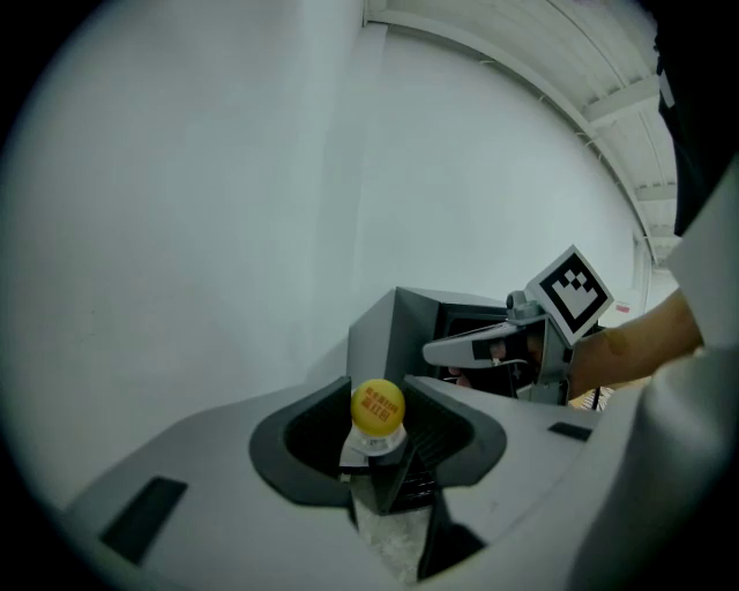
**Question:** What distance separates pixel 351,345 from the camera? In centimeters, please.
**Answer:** The camera is 70.4 centimeters from pixel 351,345.

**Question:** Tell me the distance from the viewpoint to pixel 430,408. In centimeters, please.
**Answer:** I'd estimate 7.5 centimeters.

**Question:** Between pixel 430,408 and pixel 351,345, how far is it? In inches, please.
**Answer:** I'd say 26.0 inches.

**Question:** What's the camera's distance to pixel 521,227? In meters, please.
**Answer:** 0.717 meters, roughly.

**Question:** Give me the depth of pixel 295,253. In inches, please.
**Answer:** It's roughly 18.3 inches from the lens.

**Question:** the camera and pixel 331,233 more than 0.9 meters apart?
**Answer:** nope

